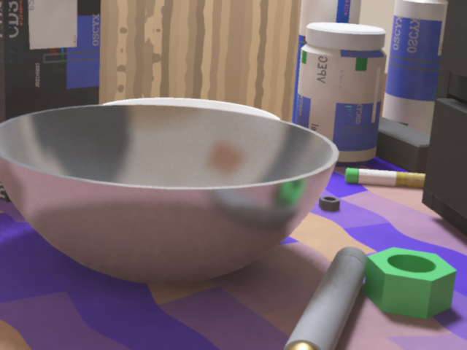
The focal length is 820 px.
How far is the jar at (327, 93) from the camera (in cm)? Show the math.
True size ≈ 6.8 cm
Opposite edges: (297, 91), (381, 98)
Apparent size = √((381 - 297)² + (98 - 91)²) = 84 px
Depth = focal length · true size / apparent size = 820 · 6.8 / 84 = 66.4 cm
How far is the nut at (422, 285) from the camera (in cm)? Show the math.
True size ≈ 4.3 cm
Opposite edges: (366, 276), (453, 290)
Apparent size = √((453 - 366)² + (290 - 276)²) = 88 px
Depth = focal length · true size / apparent size = 820 · 4.3 / 88 = 40.1 cm
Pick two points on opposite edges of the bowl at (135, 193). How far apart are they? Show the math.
True size ≈ 15.4 cm
Opposite edges: (7, 193), (321, 193)
Apparent size = 321 - 7 = 314 px
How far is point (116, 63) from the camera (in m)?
1.03
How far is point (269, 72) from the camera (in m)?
1.15
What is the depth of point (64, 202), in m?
0.36
